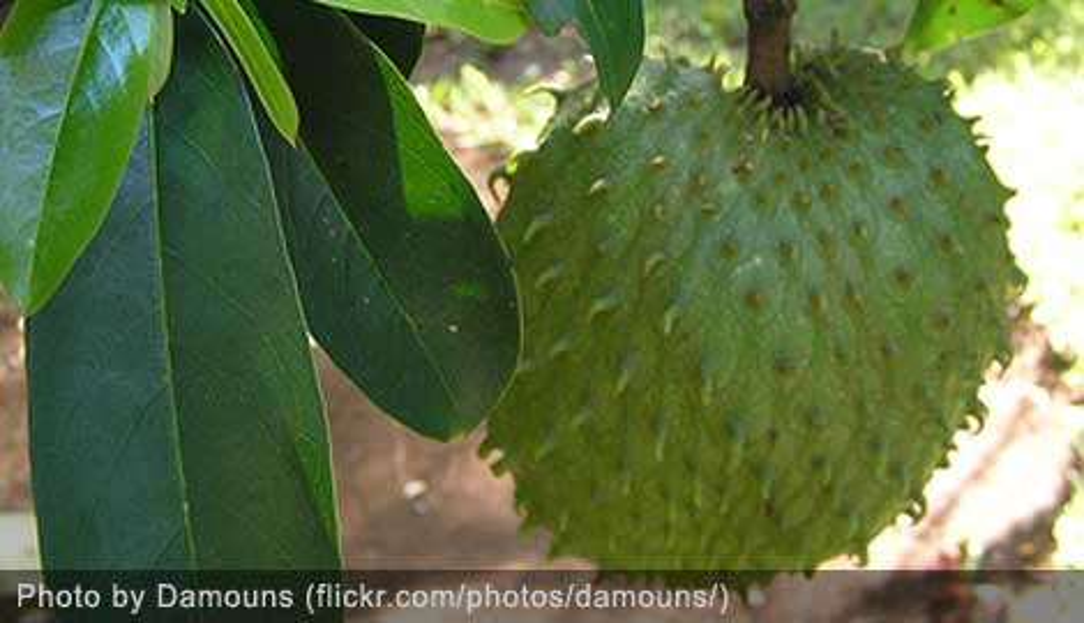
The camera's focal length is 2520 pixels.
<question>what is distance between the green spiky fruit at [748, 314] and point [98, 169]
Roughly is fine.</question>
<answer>254 mm</answer>
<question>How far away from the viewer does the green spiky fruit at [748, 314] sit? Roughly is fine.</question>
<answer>745 mm</answer>
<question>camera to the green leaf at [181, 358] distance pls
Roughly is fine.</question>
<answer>602 mm</answer>
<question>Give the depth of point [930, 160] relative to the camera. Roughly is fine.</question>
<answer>762 mm</answer>
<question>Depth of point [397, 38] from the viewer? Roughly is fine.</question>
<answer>698 mm</answer>
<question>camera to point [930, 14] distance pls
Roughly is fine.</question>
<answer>740 mm</answer>
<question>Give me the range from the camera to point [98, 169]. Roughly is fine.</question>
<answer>548 mm</answer>
